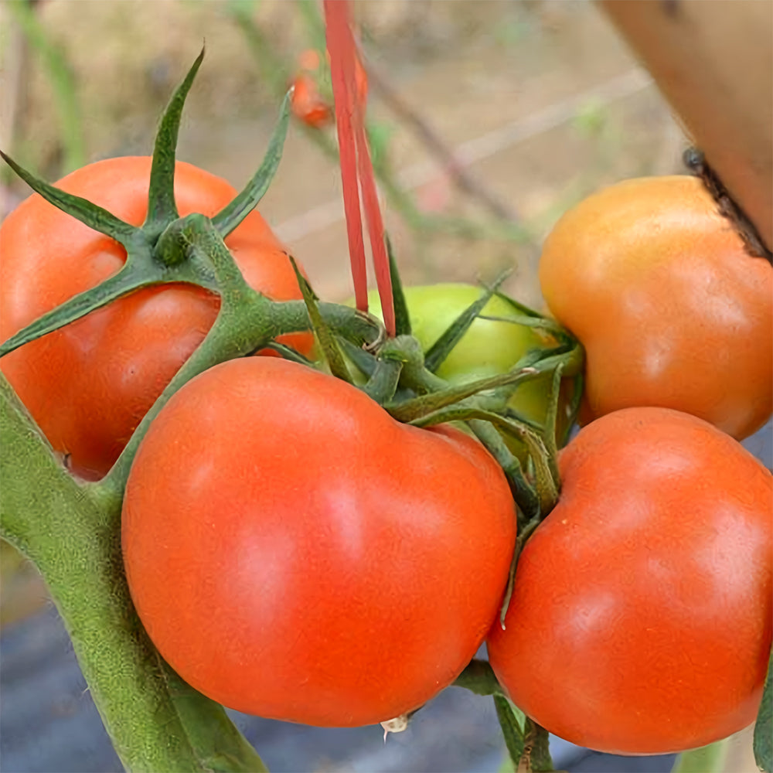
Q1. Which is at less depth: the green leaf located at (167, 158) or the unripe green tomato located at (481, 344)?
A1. In this photo, of the green leaf located at (167, 158) and the unripe green tomato located at (481, 344), the one closer to the camera is the green leaf.

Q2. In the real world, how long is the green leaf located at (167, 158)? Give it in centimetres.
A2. The overall length of the green leaf located at (167, 158) works out to 3.8 centimeters.

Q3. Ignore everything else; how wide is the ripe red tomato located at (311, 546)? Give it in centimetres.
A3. The real width of the ripe red tomato located at (311, 546) is roughly 6.8 centimeters.

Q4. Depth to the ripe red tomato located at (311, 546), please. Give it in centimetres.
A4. Relative to the camera, the ripe red tomato located at (311, 546) sits at a depth of 23.8 centimeters.

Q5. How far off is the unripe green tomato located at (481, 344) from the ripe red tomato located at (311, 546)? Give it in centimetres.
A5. The direct distance between the ripe red tomato located at (311, 546) and the unripe green tomato located at (481, 344) works out to 11.2 centimeters.

